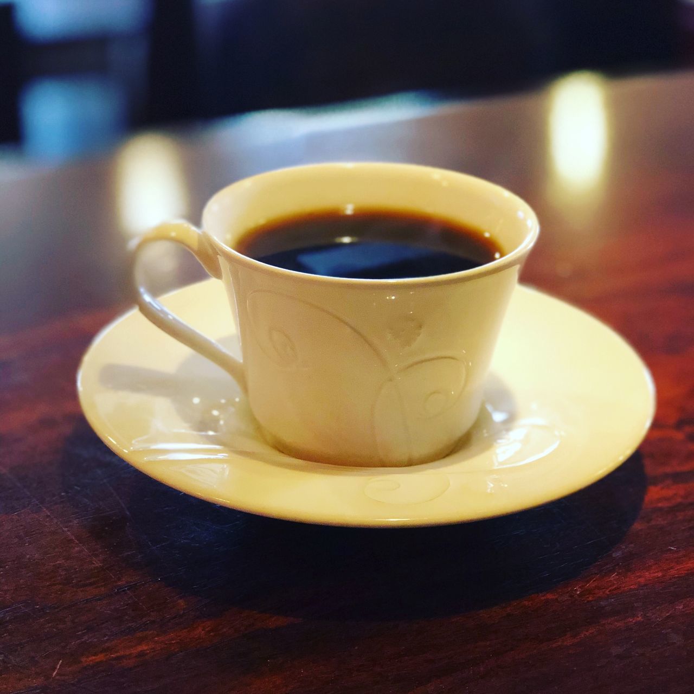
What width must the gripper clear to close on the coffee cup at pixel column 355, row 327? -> 0.096 m
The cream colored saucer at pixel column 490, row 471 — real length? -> around 0.150 m
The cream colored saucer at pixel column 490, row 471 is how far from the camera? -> 0.309 m.
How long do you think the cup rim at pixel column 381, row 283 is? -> close to 0.084 m
